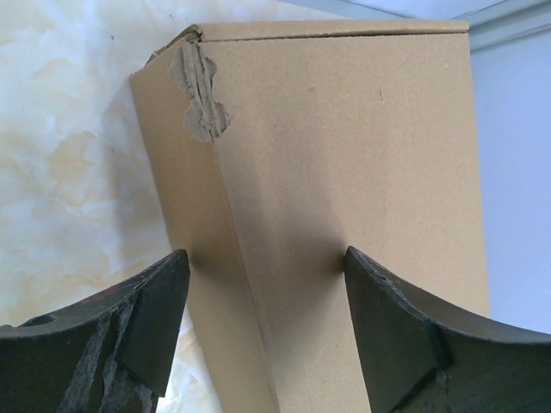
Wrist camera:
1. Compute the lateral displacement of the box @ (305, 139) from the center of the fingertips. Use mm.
15 right
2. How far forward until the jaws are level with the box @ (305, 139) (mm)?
20
